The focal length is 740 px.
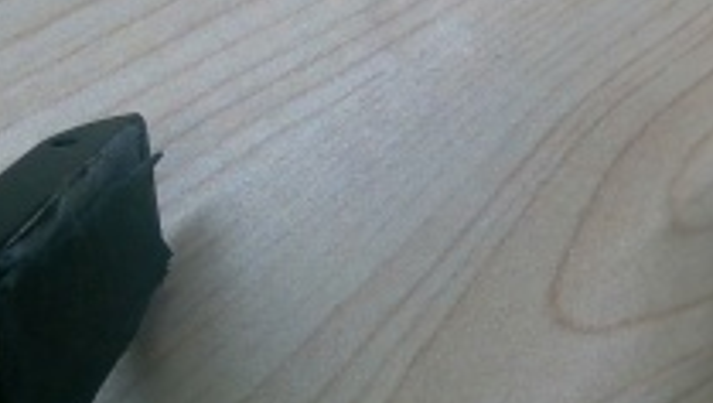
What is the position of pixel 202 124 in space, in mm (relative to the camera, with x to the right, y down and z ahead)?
(-22, -11, 110)

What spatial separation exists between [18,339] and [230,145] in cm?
4.9

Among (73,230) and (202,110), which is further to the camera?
(202,110)

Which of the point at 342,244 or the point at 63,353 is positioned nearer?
the point at 63,353

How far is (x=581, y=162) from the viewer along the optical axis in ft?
0.342

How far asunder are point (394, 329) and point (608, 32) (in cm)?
5.7

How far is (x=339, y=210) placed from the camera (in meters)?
0.104

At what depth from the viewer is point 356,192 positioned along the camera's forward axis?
0.105 meters

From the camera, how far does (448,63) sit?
4.39 inches

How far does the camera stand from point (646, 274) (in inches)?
3.85

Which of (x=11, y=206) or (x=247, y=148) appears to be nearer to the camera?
(x=11, y=206)

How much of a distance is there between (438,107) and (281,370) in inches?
1.70

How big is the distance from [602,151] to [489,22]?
27 mm

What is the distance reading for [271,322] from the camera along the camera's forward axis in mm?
99

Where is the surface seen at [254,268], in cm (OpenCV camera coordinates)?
(-1.4, 0.9, 10.2)

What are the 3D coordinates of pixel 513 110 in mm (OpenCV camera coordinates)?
(23, -13, 108)

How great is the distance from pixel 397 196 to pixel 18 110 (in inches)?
2.29

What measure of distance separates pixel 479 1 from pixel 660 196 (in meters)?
0.041

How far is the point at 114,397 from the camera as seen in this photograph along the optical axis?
0.320 ft

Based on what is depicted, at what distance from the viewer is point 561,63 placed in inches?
4.34

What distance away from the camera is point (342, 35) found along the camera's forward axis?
0.376ft
